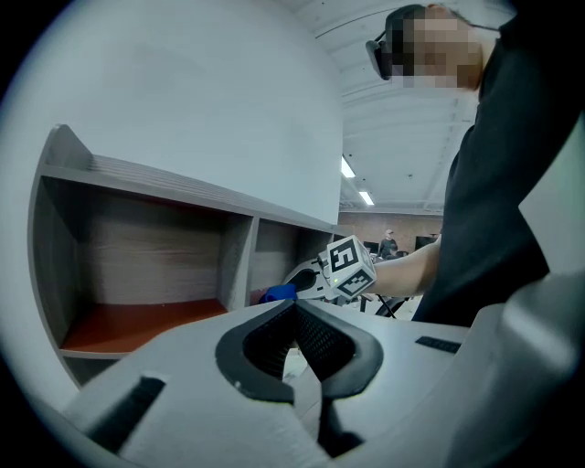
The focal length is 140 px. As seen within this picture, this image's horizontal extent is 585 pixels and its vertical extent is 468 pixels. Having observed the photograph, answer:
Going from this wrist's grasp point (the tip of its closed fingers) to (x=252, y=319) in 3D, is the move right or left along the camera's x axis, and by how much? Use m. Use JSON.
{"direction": "left", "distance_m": 0.033}

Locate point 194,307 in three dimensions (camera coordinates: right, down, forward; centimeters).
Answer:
(-20.6, 15.7, 23.1)

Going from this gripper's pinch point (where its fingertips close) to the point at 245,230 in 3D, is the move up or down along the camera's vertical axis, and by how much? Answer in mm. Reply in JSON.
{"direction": "up", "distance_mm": 56}

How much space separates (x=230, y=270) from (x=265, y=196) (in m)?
0.228

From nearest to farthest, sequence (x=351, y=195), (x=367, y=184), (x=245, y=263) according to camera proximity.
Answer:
(x=245, y=263) < (x=367, y=184) < (x=351, y=195)

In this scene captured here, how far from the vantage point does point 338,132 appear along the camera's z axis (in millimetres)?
775

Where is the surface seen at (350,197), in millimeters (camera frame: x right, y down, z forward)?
(1941, -1172, 4400)

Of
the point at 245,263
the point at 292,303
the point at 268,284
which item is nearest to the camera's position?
the point at 292,303

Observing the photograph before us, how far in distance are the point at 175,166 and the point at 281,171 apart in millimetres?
303

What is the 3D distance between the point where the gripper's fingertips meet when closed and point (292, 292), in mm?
161

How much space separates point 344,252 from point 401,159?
3112 mm

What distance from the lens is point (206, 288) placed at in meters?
0.276

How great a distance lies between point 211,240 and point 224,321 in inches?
10.13

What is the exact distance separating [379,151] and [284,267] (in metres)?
2.788

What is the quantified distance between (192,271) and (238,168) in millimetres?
265

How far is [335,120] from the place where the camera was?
730 millimetres

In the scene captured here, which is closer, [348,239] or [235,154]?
[348,239]

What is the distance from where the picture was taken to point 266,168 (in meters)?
0.381

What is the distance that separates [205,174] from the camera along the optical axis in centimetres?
25.6

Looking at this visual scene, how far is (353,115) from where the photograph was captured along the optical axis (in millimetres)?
1458

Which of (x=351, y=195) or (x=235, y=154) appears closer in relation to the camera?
(x=235, y=154)

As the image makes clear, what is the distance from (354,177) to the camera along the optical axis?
329.0 cm

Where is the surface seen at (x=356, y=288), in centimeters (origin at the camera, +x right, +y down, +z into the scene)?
(10.8, 9.6, 21.6)

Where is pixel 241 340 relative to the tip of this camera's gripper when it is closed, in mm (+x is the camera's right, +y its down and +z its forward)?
(-33, -1, -55)

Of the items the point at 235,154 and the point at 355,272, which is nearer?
the point at 355,272

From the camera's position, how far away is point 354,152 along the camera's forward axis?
2.285 meters

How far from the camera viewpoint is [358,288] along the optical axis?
0.218m
